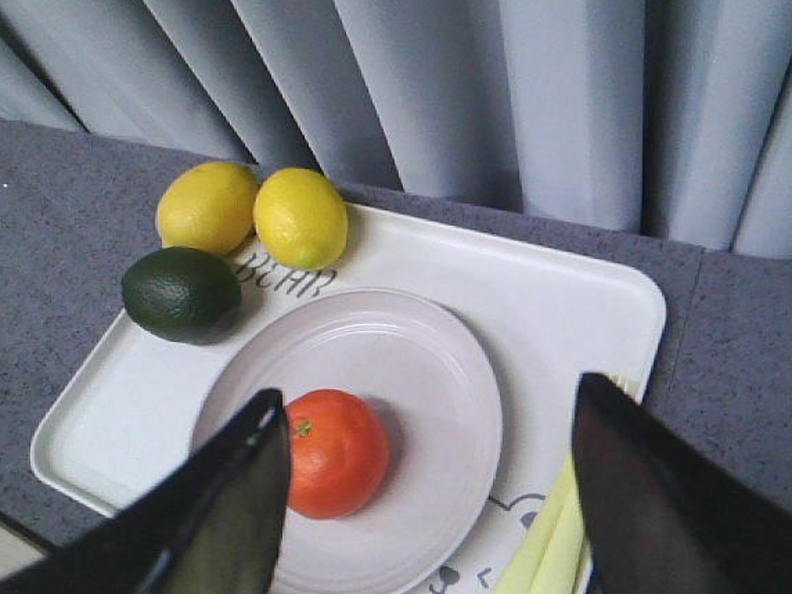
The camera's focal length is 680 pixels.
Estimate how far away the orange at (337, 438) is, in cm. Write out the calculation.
Actual size ≈ 6.6 cm
Opposite edges: (337, 389), (339, 516)
Size in pixels = √((339 − 337)² + (516 − 389)²) = 127 px
Distance = focal length × actual size / size in pixels = 680 × 6.6 / 127 = 35.3 cm
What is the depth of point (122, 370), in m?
0.497
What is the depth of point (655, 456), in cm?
8.5
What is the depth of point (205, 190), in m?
0.497
